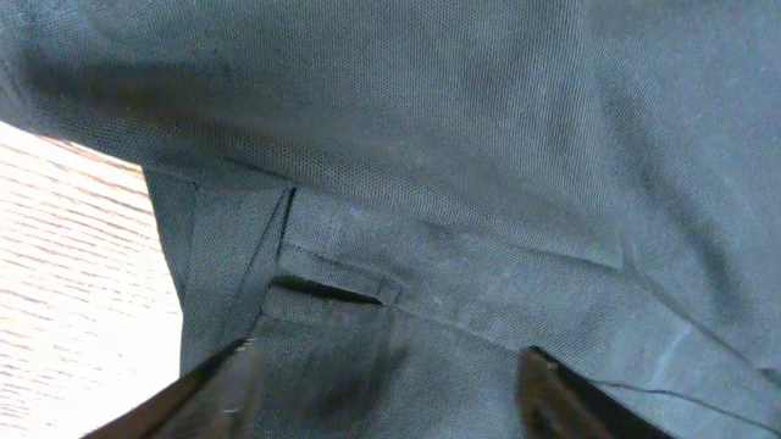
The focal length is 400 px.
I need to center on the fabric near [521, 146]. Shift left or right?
Going by the photo, right.
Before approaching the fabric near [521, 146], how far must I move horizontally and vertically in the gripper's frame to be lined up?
Move the gripper 0.045 meters right and 0.036 meters up.
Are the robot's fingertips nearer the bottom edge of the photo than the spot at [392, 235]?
Yes.
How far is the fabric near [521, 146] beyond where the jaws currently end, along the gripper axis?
Still 0.061 meters.
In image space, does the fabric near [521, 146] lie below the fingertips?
No.
